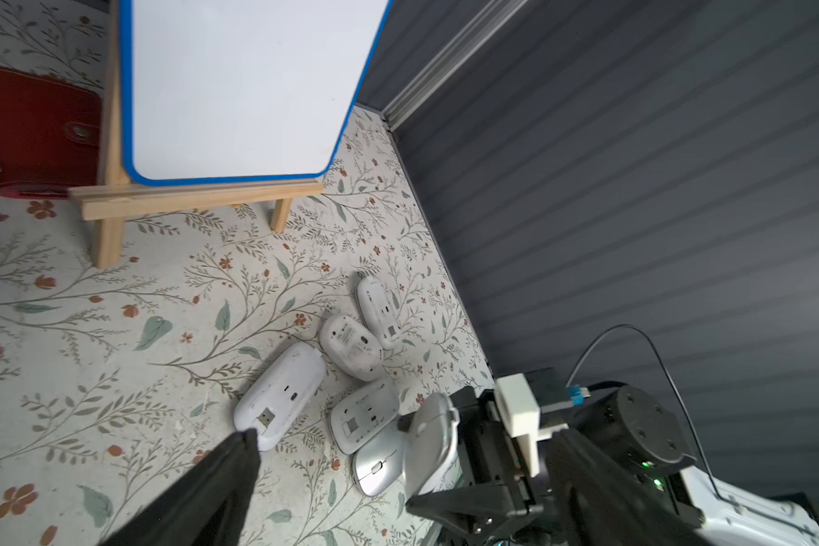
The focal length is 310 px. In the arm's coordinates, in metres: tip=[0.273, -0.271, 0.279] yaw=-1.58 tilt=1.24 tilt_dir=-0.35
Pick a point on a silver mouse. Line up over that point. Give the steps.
Silver mouse: at (379, 457)
Where the gripper would land: (171, 488)
Offset right in the picture ≈ 0.210 m
Offset up in the picture ≈ 0.036 m
Picture right, in the arm's axes = (cos(yaw), sin(yaw)) = (cos(-1.58), sin(-1.58)) = (-0.009, -1.000)
Picture up, in the arm's axes = (-sin(yaw), cos(yaw)) = (1.000, -0.009)
Move = offset right × picture right + offset up × picture up = 0.210 × (-0.009, -1.000) + 0.036 × (1.000, -0.009) = (0.034, -0.210) m
Target = tip + move = (0.273, -0.271) + (0.034, -0.210) = (0.307, -0.481) m
Length of the move = √(0.034² + (-0.210)²) = 0.213 m
Lined up before moving (within 0.02 m)? 0.213 ≥ 0.02, so no
